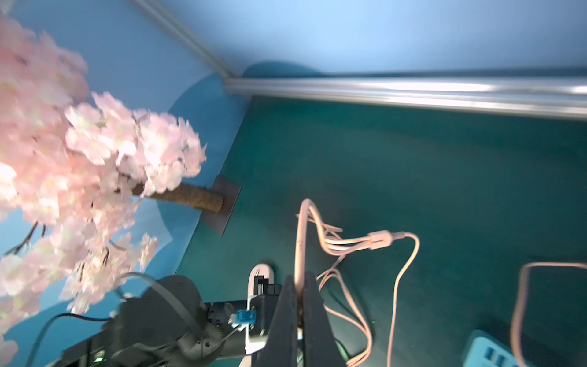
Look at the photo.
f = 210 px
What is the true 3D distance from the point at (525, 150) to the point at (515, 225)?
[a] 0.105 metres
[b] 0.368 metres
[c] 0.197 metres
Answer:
[a]
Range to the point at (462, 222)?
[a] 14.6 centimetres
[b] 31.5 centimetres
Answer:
[b]
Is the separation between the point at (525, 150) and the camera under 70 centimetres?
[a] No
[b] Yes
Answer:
[b]
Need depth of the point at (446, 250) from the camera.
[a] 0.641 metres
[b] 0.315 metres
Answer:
[b]
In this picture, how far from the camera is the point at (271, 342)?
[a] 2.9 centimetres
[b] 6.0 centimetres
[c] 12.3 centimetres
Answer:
[b]
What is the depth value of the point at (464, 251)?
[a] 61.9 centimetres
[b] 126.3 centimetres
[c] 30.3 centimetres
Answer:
[c]
